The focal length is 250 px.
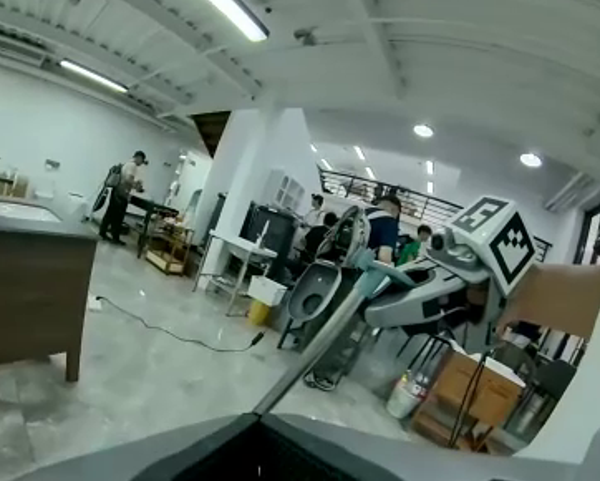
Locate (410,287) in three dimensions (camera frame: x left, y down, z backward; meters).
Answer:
(-0.115, 0.045, -0.254)

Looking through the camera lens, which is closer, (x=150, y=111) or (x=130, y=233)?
(x=130, y=233)

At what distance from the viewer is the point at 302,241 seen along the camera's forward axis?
12.577 ft

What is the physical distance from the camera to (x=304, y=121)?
513.8cm

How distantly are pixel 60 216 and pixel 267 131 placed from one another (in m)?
2.782

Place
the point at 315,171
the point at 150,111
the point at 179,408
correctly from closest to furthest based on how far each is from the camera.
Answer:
the point at 179,408 < the point at 150,111 < the point at 315,171

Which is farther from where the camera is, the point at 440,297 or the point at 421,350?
the point at 421,350

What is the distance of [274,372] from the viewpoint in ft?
5.746

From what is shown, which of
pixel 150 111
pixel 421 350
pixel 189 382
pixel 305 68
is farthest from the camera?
pixel 150 111

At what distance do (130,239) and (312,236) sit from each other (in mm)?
3254

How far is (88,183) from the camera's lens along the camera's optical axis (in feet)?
13.234

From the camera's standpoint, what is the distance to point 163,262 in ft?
9.989

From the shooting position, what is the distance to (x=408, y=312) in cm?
23.4

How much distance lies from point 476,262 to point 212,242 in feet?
10.317

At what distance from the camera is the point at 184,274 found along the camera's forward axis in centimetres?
329.6

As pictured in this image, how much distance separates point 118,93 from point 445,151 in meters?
7.477

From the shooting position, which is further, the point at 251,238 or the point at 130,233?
the point at 130,233

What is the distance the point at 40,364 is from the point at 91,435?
52.6 centimetres

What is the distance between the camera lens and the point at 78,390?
73.9 centimetres

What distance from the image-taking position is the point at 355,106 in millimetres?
2898

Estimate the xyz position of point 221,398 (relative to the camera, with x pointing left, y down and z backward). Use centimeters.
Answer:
(43.0, 89.8, -119.2)

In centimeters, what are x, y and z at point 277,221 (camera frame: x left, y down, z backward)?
(29.6, -26.1, -341.9)

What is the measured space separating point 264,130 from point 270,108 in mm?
321
